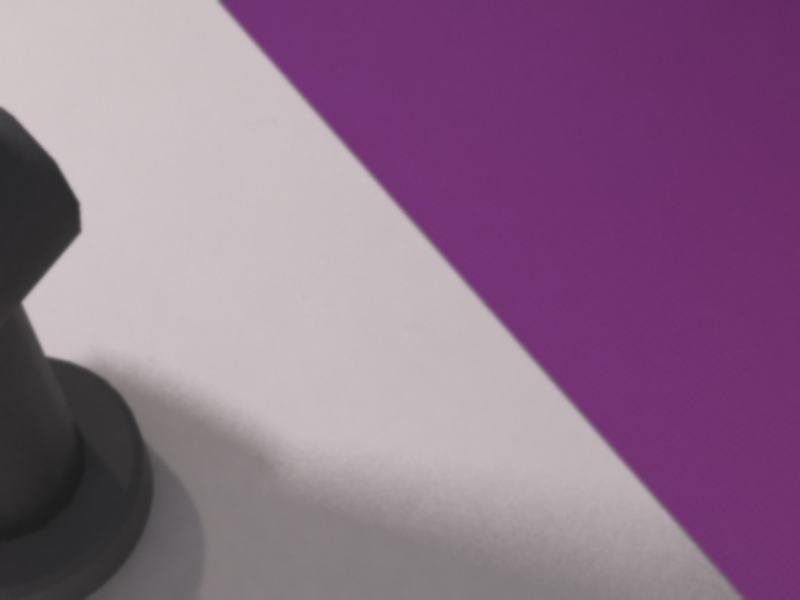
Input: Need to know the nearer one: point (697, 26) or point (114, 445).
Output: point (114, 445)
Input: How far back from the lens is point (710, 317) in meters? Digits only.
Output: 1.8
Input: How far is point (646, 235) from me, looking through this camera in meters? Digits only.
Output: 1.9
Input: Point (66, 352) or point (441, 180), which one's closer?
Output: point (66, 352)
